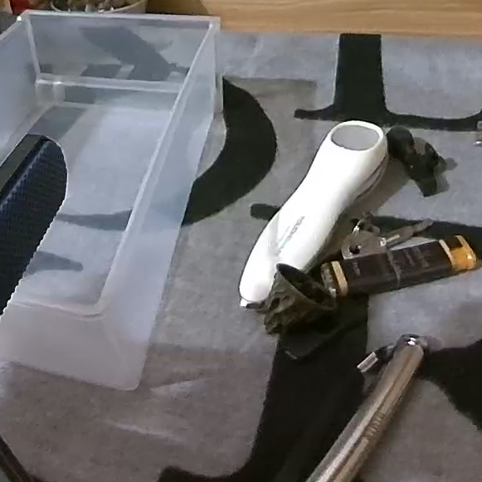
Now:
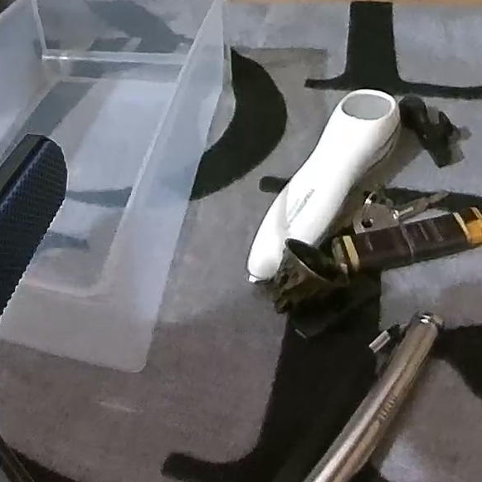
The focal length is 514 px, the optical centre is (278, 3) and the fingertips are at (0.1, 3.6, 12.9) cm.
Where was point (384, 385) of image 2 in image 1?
[372, 404]
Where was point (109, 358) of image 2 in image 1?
[101, 376]
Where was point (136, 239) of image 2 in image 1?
[129, 262]
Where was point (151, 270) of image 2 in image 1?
[144, 293]
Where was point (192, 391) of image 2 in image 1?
[182, 409]
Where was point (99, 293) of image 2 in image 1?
[93, 313]
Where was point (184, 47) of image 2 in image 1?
[177, 76]
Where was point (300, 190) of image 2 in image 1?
[291, 217]
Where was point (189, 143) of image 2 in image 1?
[181, 170]
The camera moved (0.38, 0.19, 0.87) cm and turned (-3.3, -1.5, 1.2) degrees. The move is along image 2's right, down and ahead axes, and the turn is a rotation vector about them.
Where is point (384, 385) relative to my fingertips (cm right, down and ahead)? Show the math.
In image 1: (372, 404)
Lens distortion: too large to triangulate
Depth by eye ≈ 15.9 cm
Right of the camera ≈ 4.2 cm
Down from the camera ≈ 15.2 cm
From the fingertips = (right, down, depth) − fingertips = (4.2, 15.2, 15.9) − (0.1, 3.6, 12.9) = (4.1, 11.6, 3.0) cm
Between the fingers? no
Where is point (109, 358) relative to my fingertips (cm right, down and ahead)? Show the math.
In image 1: (101, 376)
Lens distortion: too large to triangulate
Depth by eye ≈ 16.4 cm
Right of the camera ≈ -6.9 cm
Down from the camera ≈ 14.5 cm
From the fingertips = (right, down, depth) − fingertips = (-6.9, 14.5, 16.4) − (0.1, 3.6, 12.9) = (-7.0, 10.9, 3.5) cm
Between the fingers? no
